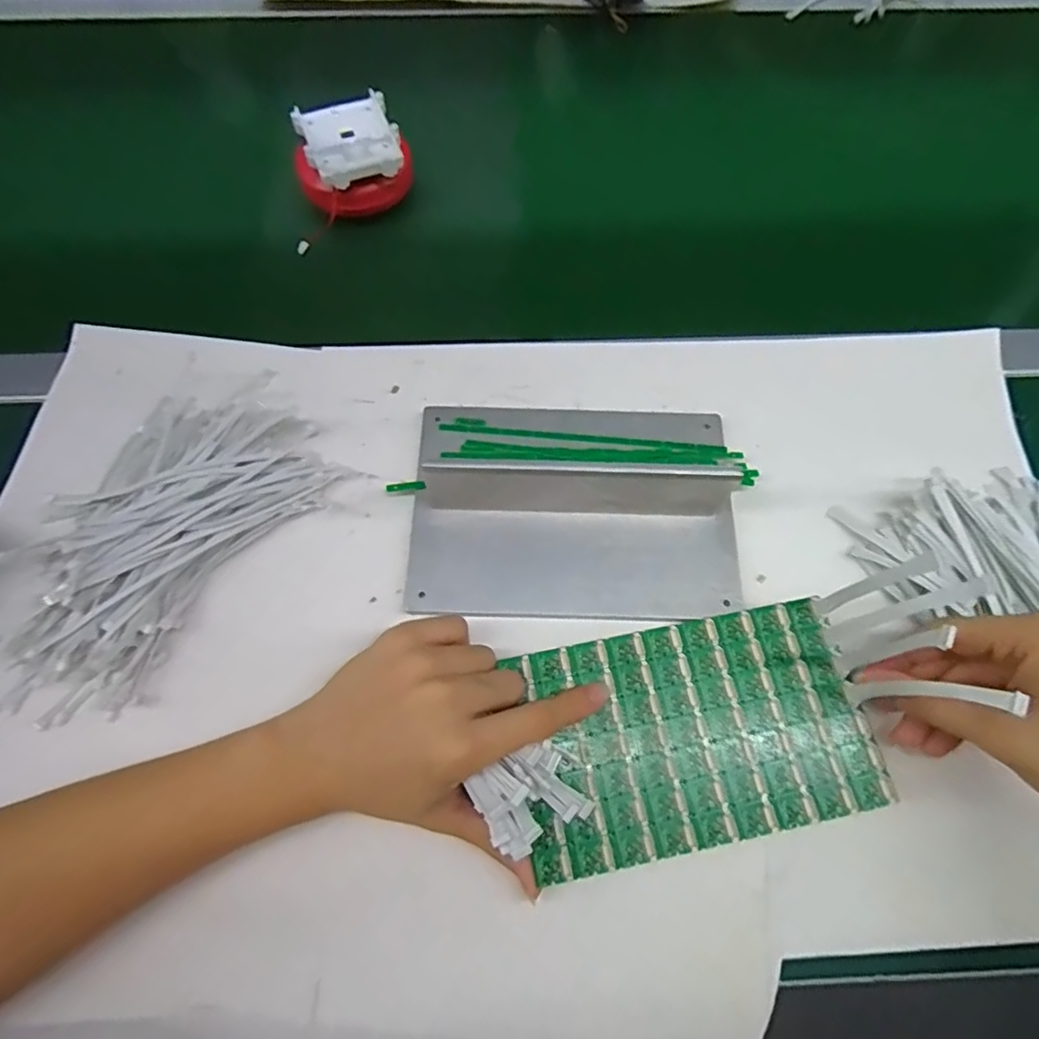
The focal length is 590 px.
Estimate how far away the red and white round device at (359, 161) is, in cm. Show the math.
Opposite edges: (340, 103), (366, 216)
Real size ≈ 9.0 cm
Apparent size = √((366 − 340)² + (216 − 103)²) = 116 px
Distance from the camera = focal length × real size / apparent size = 590 × 9.0 / 116 = 45.8 cm
